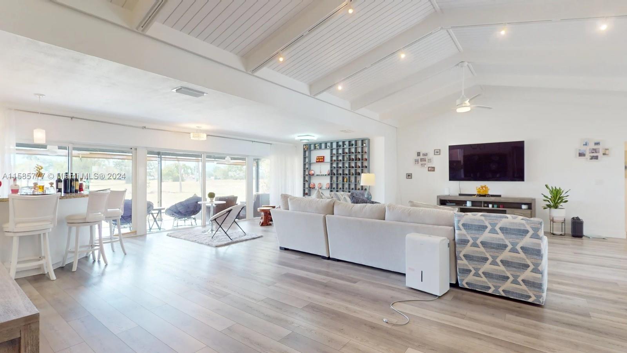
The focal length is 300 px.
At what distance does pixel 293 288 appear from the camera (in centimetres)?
338

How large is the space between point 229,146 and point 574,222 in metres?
8.14

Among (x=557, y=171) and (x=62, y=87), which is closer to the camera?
(x=62, y=87)

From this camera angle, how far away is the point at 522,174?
6.96 metres

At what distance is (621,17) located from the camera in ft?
11.6

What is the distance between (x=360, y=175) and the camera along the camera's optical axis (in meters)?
8.76

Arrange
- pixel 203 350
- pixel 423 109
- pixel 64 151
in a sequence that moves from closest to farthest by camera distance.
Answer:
pixel 203 350, pixel 64 151, pixel 423 109

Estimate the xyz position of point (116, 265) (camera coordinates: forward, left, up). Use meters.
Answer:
(4.24, 2.79, -1.26)

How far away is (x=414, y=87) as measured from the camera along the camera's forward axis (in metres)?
6.60

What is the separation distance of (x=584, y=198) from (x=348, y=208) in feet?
18.8

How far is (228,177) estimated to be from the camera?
852 cm

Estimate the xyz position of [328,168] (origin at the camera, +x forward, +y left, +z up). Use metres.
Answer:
(9.53, -0.47, 0.24)

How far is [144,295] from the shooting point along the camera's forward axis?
126 inches

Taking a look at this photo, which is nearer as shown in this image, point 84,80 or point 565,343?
point 565,343

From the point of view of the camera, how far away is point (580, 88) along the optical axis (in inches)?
221

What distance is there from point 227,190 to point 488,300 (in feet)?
22.7

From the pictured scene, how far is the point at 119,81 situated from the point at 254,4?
1910 mm

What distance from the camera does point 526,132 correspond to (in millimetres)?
6953

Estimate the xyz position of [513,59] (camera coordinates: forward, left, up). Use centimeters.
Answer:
(518, -346, 202)

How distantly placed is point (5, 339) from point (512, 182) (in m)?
8.45

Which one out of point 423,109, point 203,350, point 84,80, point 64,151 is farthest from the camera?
point 423,109

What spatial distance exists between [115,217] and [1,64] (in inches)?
96.4

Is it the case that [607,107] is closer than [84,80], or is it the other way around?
[84,80]
